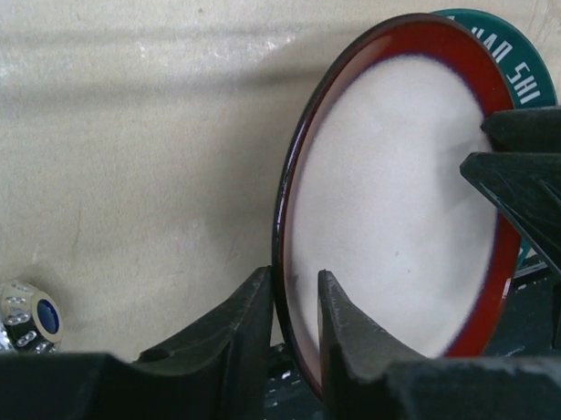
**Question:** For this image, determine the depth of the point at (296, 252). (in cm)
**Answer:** 16.2 cm

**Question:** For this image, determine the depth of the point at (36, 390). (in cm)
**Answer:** 3.3 cm

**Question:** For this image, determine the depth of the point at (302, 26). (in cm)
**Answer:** 19.3 cm

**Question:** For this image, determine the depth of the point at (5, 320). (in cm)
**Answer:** 15.4 cm

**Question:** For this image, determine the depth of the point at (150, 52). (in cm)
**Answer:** 17.3 cm

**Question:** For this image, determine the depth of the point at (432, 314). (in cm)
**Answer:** 23.1 cm

